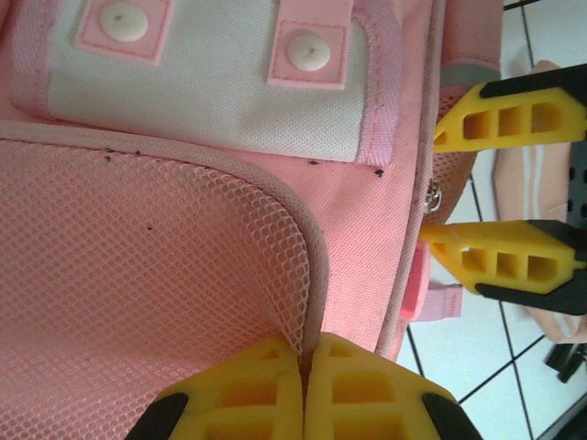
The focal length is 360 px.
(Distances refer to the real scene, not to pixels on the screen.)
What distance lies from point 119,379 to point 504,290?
0.15 m

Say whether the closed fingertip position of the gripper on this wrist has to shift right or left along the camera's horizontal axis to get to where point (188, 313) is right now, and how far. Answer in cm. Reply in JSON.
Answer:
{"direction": "left", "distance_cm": 3.0}

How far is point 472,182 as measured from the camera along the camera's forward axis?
297 millimetres

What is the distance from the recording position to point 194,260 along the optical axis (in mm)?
100

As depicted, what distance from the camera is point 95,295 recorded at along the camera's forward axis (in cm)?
9.6

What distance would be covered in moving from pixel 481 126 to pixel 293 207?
10.1 centimetres

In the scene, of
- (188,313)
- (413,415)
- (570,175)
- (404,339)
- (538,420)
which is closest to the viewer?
(413,415)

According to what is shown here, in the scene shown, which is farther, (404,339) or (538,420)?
(538,420)

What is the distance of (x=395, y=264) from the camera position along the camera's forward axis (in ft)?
0.45

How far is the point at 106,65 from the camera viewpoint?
110 millimetres

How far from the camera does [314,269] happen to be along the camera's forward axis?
0.09m

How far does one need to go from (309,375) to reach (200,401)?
2.2 cm

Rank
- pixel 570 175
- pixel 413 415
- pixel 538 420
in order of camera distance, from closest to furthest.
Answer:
pixel 413 415
pixel 570 175
pixel 538 420

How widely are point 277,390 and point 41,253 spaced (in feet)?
0.23

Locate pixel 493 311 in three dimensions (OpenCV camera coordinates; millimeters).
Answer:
(179, 79, 319)

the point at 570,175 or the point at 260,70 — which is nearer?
the point at 260,70

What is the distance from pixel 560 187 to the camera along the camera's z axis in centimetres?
31.8

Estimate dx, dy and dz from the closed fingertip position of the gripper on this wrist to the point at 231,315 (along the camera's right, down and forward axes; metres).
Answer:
(-0.018, -0.008, 0.007)

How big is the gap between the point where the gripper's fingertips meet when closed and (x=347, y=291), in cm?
4.0

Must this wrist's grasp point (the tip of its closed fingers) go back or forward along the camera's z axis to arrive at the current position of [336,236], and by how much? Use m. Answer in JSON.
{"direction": "forward", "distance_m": 0.033}

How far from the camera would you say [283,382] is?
0.222 ft

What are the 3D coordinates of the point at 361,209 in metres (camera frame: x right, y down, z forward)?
(0.025, -0.005, 0.131)

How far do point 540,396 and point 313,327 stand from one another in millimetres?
392

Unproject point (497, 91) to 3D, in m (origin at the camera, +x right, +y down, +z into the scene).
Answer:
(0.079, -0.050, 0.137)

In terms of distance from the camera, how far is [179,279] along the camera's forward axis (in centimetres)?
10.0

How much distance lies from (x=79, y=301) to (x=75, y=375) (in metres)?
0.02
